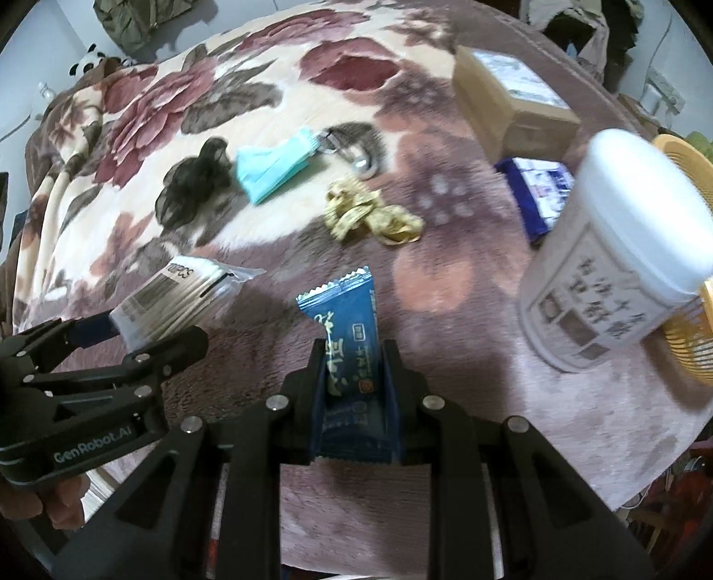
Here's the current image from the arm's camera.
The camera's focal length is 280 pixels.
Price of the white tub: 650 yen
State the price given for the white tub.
The white tub is priced at 650 yen.

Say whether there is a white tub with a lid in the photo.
Yes, there is.

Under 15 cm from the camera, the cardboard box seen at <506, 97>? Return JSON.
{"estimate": false}

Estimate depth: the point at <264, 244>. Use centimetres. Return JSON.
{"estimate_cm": 25.5}

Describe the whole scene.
A black gripper holds a blue wrapped packet over a soft floral blanket, with another gripper at the left holding a clear pack of white sticks. Scattered around are a black and a gold fabric hair tie, a folded light blue item, a metal clip-like object, a brown box, a dark blue pack and a white tub. A yellow basket is partly visible at the right edge.

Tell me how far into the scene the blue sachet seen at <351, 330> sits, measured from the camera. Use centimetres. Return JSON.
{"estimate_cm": 11.1}

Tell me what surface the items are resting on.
They are resting on a plush blanket with a floral pattern.

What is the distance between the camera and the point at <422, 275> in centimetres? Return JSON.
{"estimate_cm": 21.2}

